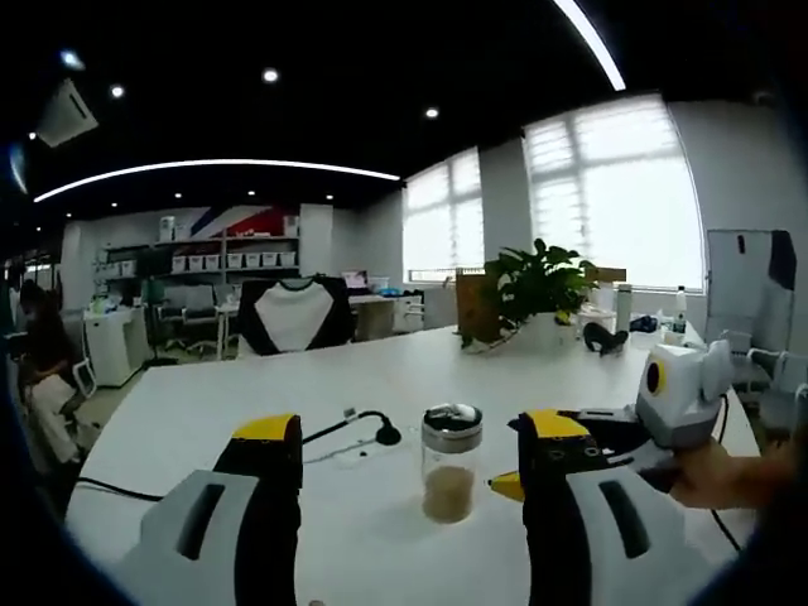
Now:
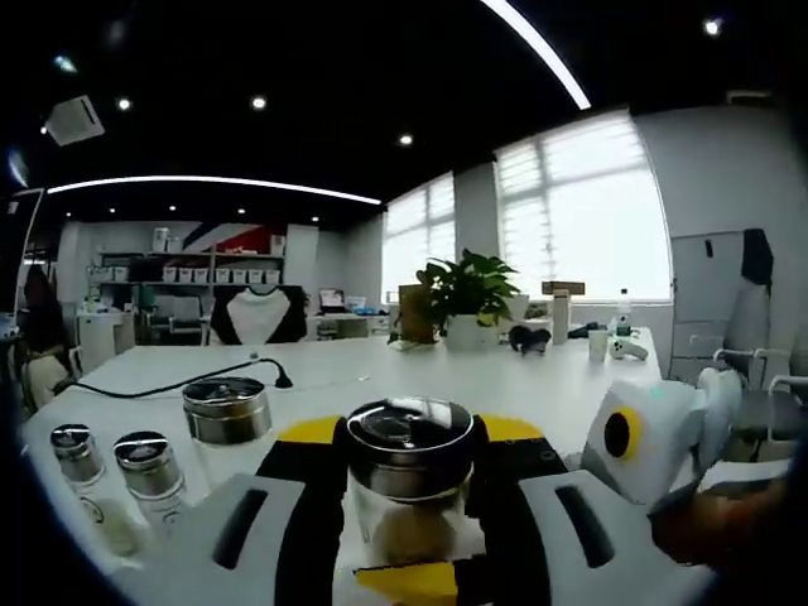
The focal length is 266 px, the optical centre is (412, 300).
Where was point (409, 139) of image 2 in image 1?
[435, 112]
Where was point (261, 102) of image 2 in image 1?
[274, 75]
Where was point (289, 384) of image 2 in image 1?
[397, 437]
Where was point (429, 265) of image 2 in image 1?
[501, 255]
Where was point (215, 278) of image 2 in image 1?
[227, 263]
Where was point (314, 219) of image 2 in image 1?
[329, 197]
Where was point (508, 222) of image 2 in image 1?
[539, 202]
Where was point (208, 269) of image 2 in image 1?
[220, 255]
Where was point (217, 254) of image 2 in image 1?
[228, 239]
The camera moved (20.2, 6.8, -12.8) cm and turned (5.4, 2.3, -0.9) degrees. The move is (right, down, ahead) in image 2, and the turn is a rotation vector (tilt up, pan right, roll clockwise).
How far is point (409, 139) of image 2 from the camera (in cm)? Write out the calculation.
Same point in image 1: (435, 112)
Lens distortion: too large to triangulate
Depth by eye ≈ 248.3 cm
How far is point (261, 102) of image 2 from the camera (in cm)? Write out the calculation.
Same point in image 1: (274, 75)
Lens distortion: too large to triangulate
Depth by eye ≈ 153.4 cm
